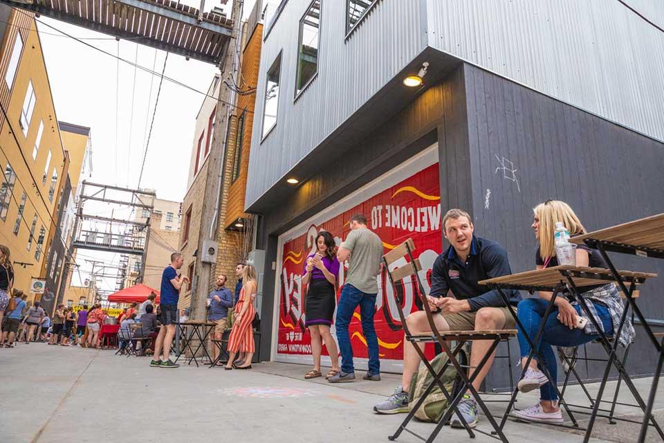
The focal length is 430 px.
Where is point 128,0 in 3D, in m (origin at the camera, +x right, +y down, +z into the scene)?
(-5.10, -5.54, 10.82)

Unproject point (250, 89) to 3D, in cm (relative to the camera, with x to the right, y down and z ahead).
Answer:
(-223, -359, 1175)

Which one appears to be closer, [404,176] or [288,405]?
[288,405]

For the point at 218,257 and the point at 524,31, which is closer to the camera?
the point at 524,31

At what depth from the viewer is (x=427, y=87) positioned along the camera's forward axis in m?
5.33

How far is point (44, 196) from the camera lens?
25.0m

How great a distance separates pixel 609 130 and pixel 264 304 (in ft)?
24.3

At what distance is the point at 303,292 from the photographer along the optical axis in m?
8.90

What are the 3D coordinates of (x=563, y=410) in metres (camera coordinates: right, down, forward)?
(1.59, 1.30, 2.97)

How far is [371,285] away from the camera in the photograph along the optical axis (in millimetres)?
4910

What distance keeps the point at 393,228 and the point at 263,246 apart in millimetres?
4757

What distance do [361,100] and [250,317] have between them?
3728 mm

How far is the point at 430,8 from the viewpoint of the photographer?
15.5ft

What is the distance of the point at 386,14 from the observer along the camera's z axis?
562cm

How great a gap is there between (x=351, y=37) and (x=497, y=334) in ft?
18.2

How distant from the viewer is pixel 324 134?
6801mm

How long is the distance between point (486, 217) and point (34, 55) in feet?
70.2

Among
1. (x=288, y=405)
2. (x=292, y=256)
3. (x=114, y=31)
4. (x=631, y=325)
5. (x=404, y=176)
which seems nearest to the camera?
(x=631, y=325)

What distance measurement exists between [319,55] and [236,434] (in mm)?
6721

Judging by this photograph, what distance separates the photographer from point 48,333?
2297 cm

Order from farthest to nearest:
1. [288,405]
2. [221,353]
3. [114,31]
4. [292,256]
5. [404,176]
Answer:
1. [114,31]
2. [292,256]
3. [221,353]
4. [404,176]
5. [288,405]

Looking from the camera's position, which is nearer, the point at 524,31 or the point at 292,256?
the point at 524,31

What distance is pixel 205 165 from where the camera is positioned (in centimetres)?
1502
